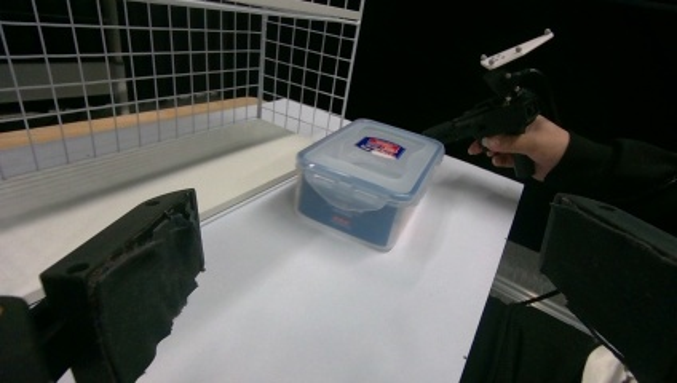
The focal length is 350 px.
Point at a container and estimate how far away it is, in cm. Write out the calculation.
Location: (368, 181)
Opposite edges: (301, 150), (419, 200)
Size in pixels = sqrt((419 - 301)^2 + (200 - 150)^2) = 128 px
True size: about 12.6 cm
Depth = focal length * true size / size in pixels = 350 * 12.6 / 128 = 34.5 cm
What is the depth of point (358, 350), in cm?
23.7
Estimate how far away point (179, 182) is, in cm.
36.0
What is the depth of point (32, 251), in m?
0.246
